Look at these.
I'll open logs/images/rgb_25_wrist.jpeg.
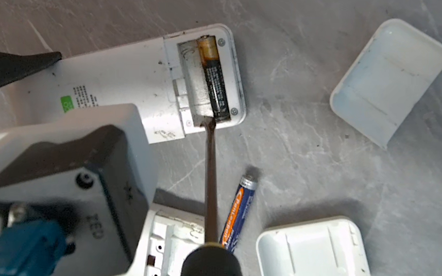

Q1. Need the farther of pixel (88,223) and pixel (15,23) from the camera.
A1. pixel (15,23)

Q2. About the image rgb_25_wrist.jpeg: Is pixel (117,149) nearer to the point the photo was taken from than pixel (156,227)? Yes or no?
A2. yes

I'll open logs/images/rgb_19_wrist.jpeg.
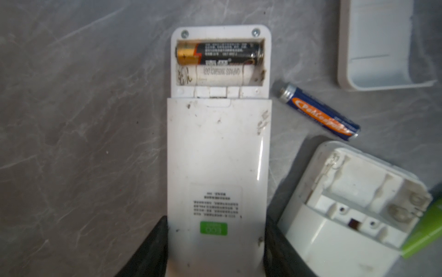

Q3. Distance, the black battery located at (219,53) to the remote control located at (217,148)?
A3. 4.6 centimetres

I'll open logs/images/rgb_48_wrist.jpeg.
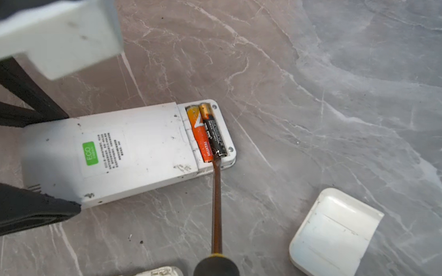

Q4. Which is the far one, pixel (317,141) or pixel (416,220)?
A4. pixel (317,141)

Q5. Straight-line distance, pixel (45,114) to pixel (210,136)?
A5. 10.5 centimetres

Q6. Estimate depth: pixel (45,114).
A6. 16.0 centimetres

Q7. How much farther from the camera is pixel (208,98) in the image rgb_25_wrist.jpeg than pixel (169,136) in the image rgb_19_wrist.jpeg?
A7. 11.2 centimetres

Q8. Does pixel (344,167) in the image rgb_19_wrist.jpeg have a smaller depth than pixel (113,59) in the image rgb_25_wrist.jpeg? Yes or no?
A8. yes

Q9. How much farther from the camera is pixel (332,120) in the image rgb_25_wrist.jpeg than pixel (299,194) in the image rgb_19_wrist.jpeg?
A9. 10.7 centimetres

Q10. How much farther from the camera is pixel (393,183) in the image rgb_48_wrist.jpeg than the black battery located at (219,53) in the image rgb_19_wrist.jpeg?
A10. 10.6 centimetres

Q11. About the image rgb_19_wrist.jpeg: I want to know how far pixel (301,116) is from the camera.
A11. 9.0 centimetres

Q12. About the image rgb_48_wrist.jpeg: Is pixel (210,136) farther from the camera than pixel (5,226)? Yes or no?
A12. yes

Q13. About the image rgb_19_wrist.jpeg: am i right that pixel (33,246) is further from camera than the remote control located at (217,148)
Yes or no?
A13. yes

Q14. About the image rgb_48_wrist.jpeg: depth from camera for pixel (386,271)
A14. 15.5 centimetres

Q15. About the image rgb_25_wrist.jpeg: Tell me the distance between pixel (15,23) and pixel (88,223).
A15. 21.9 centimetres

